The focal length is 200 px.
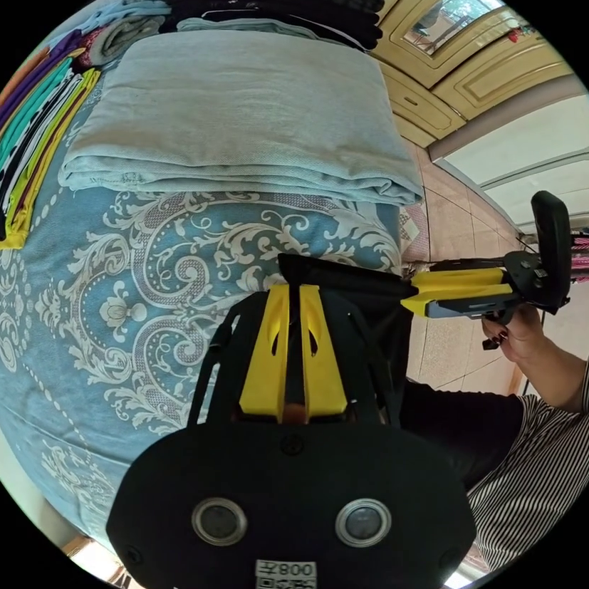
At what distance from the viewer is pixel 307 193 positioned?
25.8cm

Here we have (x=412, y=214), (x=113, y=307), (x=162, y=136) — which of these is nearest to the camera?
(x=162, y=136)

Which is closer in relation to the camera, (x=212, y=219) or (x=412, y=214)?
(x=212, y=219)

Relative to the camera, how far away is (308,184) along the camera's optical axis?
244 millimetres

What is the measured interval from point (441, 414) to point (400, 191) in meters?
0.45

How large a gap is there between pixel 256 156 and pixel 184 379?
30.1 centimetres

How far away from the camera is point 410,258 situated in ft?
3.84

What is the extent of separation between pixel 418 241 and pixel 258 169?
1340 mm

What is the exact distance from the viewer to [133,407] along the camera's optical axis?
0.21 meters

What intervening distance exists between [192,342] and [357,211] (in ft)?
0.98

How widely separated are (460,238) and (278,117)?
1928mm

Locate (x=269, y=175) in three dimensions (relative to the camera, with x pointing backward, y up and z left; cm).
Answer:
(-22.9, 15.2, 3.2)

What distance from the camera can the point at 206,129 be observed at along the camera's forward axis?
0.610 feet

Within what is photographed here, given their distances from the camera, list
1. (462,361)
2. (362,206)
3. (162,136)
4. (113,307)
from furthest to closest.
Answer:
(462,361) > (362,206) > (113,307) > (162,136)

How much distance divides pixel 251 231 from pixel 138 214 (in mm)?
162

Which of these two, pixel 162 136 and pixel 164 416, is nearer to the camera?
pixel 162 136

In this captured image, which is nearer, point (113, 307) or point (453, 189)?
point (113, 307)

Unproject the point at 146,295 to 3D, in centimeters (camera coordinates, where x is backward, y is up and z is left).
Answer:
(-21.8, -0.2, 19.2)

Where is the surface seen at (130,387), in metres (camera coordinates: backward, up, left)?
(-0.212, -0.134, 0.236)

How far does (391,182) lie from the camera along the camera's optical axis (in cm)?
24.8

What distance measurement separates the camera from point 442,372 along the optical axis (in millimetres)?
1372

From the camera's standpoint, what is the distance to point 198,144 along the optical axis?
18.6 centimetres

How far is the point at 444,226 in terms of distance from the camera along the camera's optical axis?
1.31 metres
